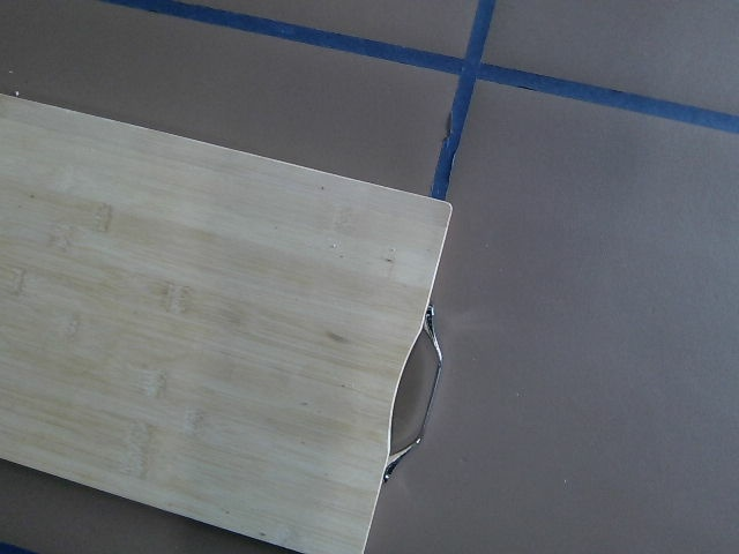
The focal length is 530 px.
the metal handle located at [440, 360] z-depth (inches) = 14
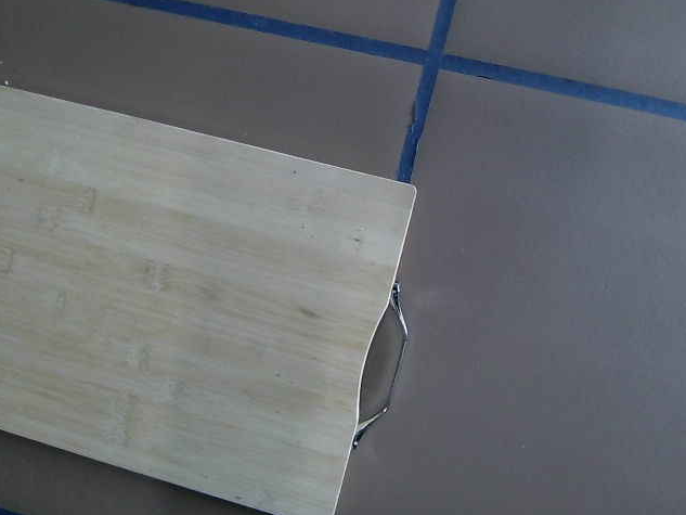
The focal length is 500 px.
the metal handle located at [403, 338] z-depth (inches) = 14
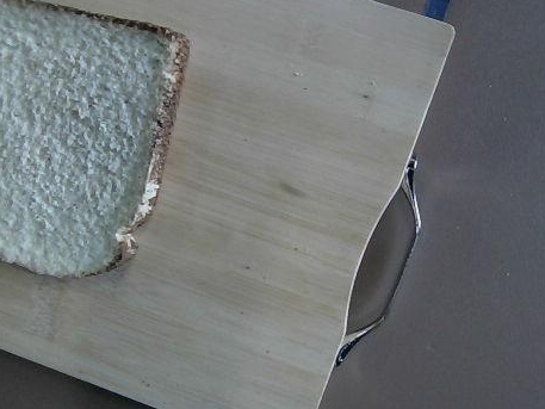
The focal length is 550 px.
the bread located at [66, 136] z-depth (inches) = 12
